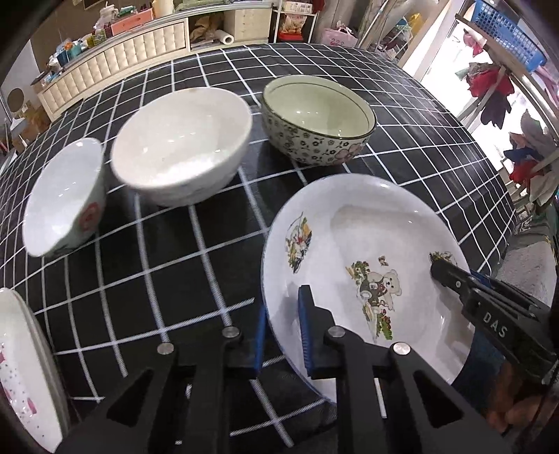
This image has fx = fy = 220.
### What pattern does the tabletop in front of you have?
It is black with a grid of white lines.

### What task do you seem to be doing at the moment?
I seem to be picking up or setting down a white plate on a table with other dishes.

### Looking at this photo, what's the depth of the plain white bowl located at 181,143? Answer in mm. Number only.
170

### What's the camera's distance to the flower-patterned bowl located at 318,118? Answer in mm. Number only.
209

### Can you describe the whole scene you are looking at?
My black gripper is at a white plate with small cartoon-like pictures on it, standing over a black table with white grid lines. Three bowls stand in a row along the far side of the plate, and part of another dish shows at the left edge. Behind the table there is a cluttered room with a cream-coloured piece of furniture, and clothes and a blue basket are on the right.

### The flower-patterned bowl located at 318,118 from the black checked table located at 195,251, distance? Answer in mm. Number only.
184

